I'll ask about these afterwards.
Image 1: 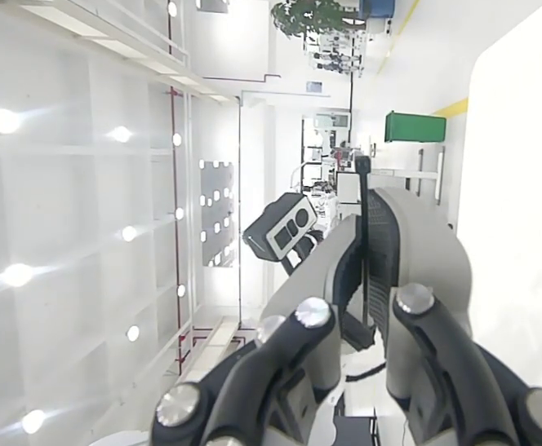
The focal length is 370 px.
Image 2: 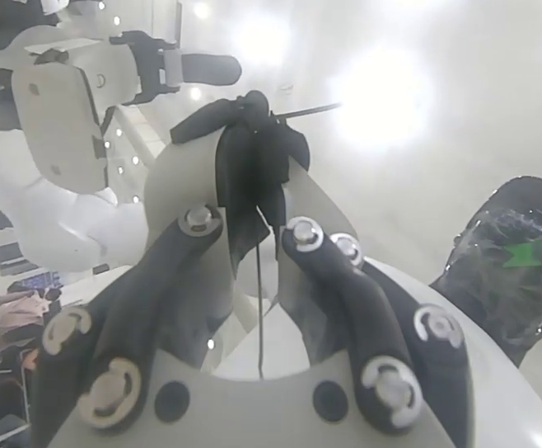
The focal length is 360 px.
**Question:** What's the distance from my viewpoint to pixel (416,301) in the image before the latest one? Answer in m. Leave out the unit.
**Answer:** 0.08

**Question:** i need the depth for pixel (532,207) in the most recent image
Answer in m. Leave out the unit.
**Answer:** 0.52

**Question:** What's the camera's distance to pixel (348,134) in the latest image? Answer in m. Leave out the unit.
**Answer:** 4.51

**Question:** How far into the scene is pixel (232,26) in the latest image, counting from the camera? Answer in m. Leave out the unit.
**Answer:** 4.89

